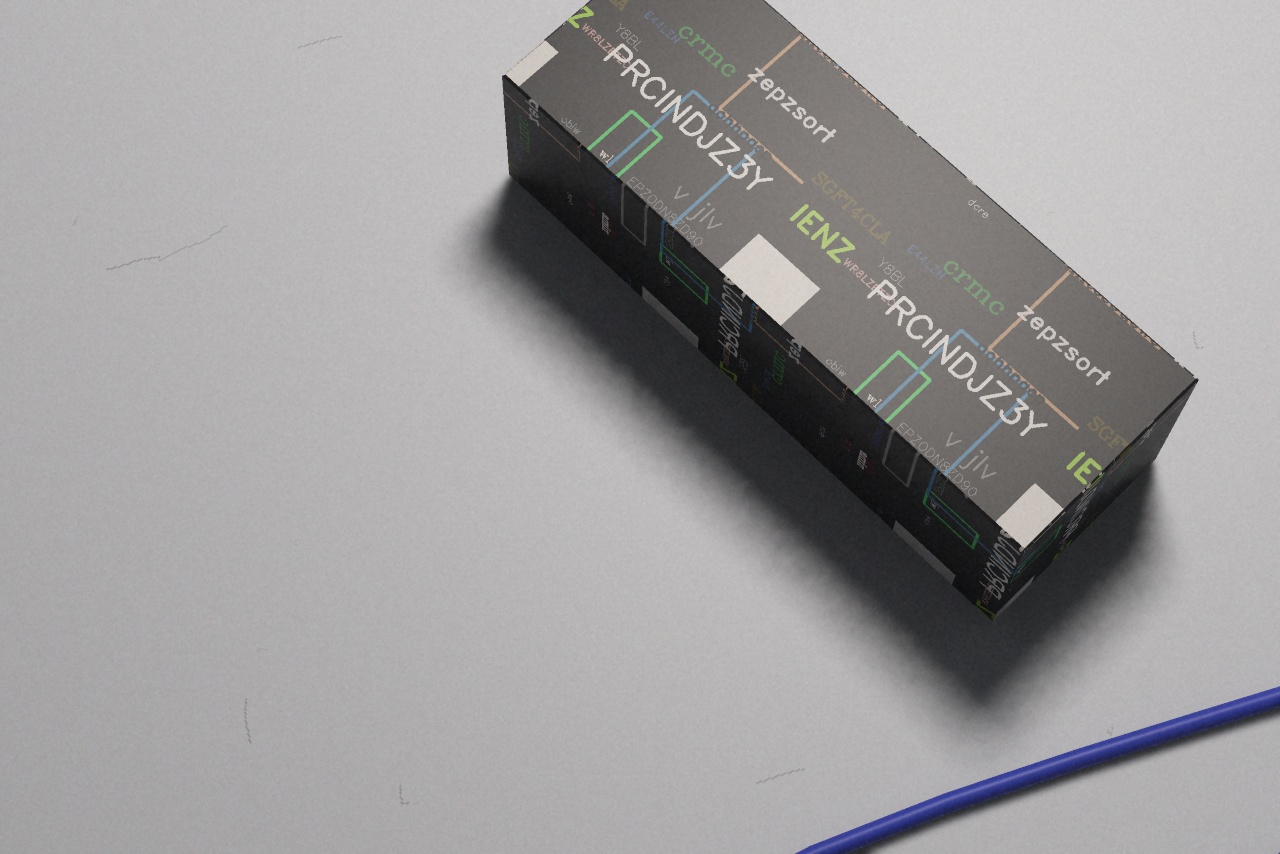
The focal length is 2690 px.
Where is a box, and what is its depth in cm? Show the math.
Location: (844, 279)
Edge pixels: (572, 16), (1104, 508)
Span in the image = sqrt((1104 - 572)^2 + (508 - 16)^2) = 725 px
Real span: about 21.1 cm
Distance from the camera = focal length * real span / span in the image = 2690 * 21.1 / 725 = 78.3 cm
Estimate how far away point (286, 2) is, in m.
0.862
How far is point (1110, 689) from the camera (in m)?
0.783
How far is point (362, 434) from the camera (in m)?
0.808
